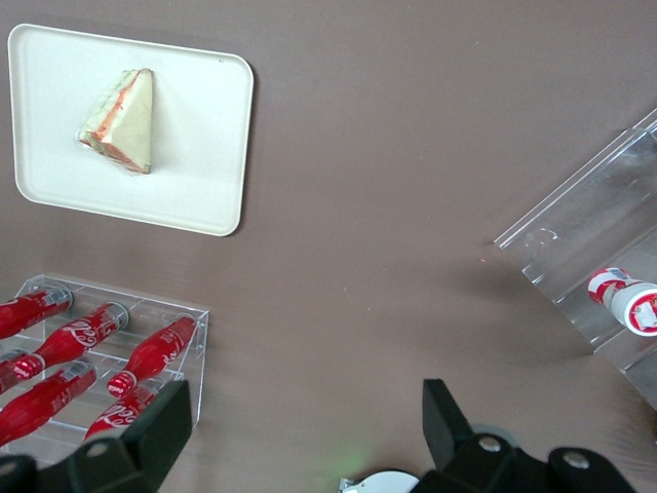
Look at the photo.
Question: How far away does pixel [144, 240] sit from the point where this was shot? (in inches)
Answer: 25.0

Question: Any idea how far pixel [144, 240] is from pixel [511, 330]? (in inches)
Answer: 22.9

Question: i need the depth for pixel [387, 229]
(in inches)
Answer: 23.6

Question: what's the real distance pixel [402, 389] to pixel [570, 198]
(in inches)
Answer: 14.9

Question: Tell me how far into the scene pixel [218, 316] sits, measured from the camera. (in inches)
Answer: 25.8

